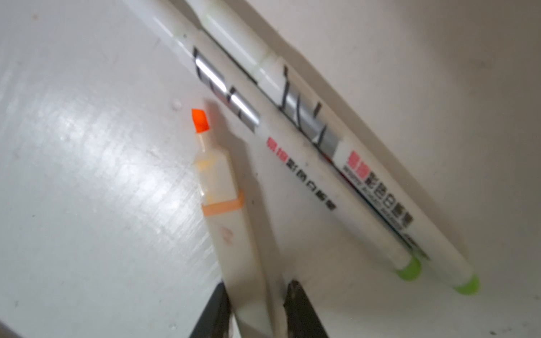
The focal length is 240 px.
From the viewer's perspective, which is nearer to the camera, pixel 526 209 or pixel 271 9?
pixel 271 9

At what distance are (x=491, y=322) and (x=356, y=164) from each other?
9.4 cm

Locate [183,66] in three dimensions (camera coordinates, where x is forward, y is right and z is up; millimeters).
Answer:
(70, -26, 29)

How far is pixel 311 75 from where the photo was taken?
7.3 centimetres

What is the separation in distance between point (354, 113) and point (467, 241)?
64 millimetres

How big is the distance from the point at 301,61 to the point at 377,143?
1.39 inches

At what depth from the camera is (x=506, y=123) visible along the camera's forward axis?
0.263 feet

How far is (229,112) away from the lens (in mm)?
75

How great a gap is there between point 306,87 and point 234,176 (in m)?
0.034

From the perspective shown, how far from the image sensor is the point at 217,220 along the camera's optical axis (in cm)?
7.9

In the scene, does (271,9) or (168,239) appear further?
(168,239)

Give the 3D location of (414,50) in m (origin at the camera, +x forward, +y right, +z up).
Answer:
(0.072, 0.042, 0.033)

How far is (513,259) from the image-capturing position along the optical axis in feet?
0.319

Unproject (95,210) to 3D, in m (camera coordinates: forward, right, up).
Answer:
(0.084, -0.062, -0.014)

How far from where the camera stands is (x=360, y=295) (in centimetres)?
10.1

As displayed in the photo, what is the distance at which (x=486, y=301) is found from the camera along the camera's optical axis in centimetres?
10.4

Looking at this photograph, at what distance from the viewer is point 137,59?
0.226 ft

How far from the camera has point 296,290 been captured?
8.9 centimetres

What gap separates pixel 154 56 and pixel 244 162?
4.1cm

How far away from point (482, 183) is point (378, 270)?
4.5 centimetres

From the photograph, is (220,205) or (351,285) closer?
(220,205)
